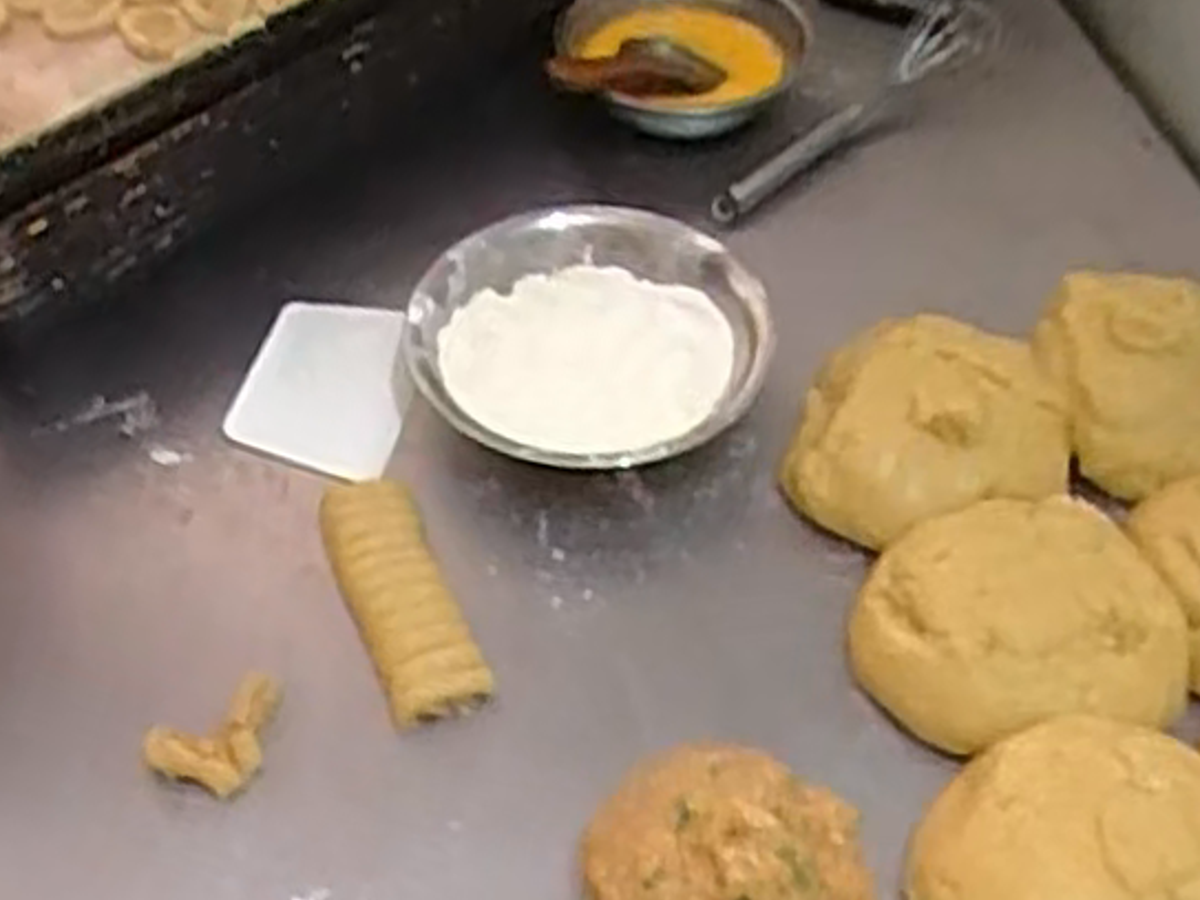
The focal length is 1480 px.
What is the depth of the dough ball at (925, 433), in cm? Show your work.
Edge pixels: (781, 463), (1070, 463)
Actual size ≈ 14.9 cm
Size in the image = 1070 - 781 = 289 px
Depth = focal length × actual size / size in the image = 1480 × 14.9 / 289 = 76.3 cm
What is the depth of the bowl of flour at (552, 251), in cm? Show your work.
Edge pixels: (401, 338), (773, 336)
Actual size ≈ 20.5 cm
Size in the image = √((773 - 401)² + (338 - 336)²) = 372 px
Depth = focal length × actual size / size in the image = 1480 × 20.5 / 372 = 81.6 cm
